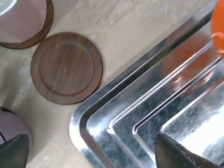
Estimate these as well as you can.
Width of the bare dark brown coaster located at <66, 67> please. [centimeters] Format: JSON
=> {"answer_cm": 9.0}
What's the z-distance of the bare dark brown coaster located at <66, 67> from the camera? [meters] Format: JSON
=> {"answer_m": 0.308}
